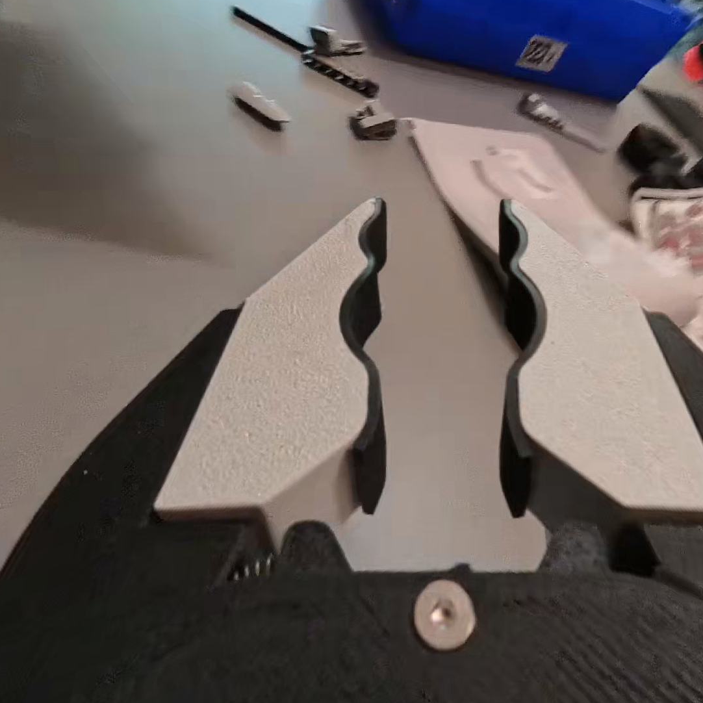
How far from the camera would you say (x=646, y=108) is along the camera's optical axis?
49.5cm

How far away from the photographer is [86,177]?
0.236 meters

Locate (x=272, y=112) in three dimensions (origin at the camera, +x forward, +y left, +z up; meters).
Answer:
(0.284, 0.043, 0.136)

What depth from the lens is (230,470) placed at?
75mm

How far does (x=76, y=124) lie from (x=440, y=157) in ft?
0.641

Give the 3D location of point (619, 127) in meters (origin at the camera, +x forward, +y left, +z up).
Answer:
(0.441, -0.259, 0.218)

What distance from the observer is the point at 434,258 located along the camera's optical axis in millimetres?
270

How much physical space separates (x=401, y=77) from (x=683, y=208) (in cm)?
23.5

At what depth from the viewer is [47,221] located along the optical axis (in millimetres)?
219

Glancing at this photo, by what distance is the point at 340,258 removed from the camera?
0.107 meters

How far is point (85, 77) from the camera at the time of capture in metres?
0.268

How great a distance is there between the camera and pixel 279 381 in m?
0.085

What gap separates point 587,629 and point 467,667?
1.2cm

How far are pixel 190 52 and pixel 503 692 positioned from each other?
0.347m

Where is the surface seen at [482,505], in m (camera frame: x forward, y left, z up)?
(0.205, -0.051, -0.055)

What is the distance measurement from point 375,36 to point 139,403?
16.04 inches

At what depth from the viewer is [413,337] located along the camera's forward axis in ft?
0.779
